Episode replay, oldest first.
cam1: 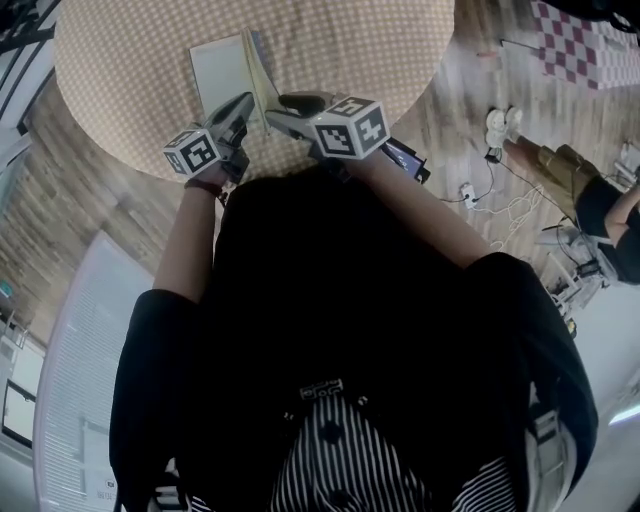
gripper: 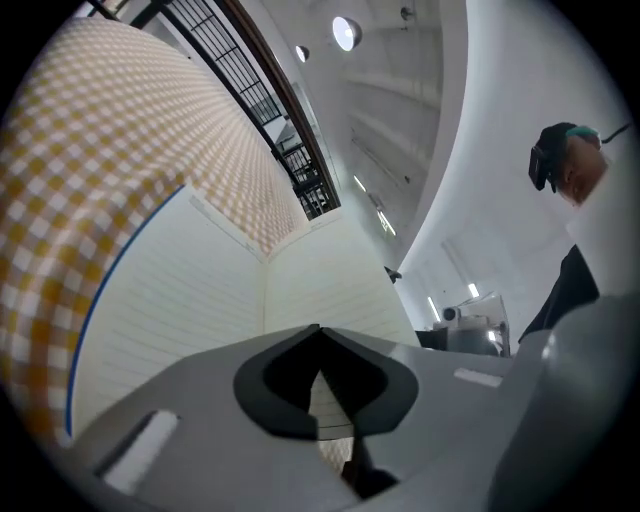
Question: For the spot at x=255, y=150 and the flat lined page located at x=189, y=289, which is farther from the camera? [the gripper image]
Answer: The spot at x=255, y=150

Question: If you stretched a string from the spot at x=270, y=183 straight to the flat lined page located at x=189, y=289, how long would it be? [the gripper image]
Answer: Approximately 0.407m

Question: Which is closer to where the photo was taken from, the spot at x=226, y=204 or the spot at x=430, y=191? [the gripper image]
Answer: The spot at x=226, y=204

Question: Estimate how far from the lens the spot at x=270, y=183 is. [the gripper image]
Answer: Approximately 0.419m

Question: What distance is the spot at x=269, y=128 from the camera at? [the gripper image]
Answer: Approximately 4.970m

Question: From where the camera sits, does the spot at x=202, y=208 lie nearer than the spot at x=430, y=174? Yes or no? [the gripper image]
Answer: Yes

